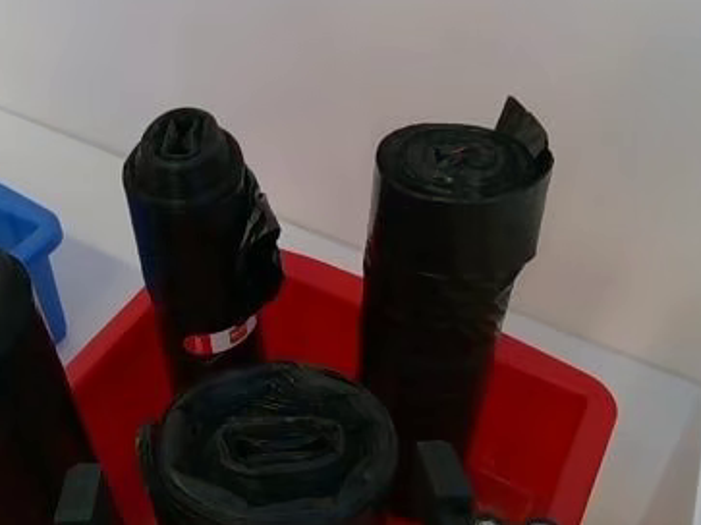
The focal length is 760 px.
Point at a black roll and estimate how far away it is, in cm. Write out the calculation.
Position in the image: (271, 462)
Edges: (154, 506), (387, 492)
Size in pixels = sqrt((387 - 154)^2 + (506 - 492)^2) = 233 px
Actual size ≈ 4.7 cm
Distance = focal length * actual size / size in pixels = 760 * 4.7 / 233 = 15.3 cm
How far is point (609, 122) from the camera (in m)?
0.299
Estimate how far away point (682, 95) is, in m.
0.277
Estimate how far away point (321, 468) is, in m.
0.145
